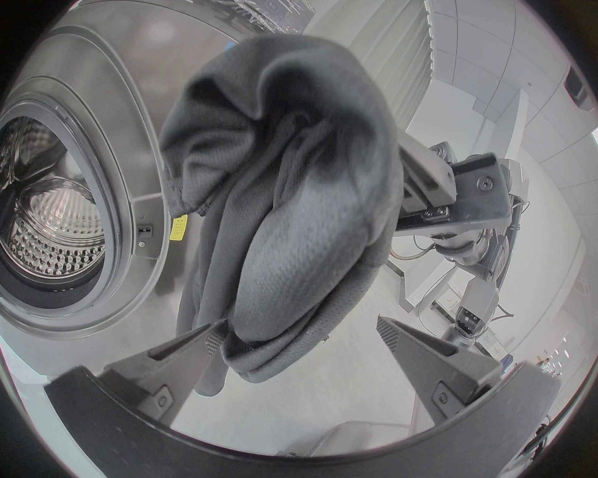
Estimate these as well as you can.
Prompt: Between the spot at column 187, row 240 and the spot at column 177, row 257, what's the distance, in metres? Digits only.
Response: 0.035

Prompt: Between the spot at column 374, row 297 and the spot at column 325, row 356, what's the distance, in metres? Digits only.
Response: 0.878

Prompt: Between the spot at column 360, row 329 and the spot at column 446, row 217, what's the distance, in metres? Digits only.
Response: 1.030

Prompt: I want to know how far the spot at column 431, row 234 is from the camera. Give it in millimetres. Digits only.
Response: 108

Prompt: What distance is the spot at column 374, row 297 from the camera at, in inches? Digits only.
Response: 51.7

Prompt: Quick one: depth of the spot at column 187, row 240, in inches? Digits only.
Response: 8.8

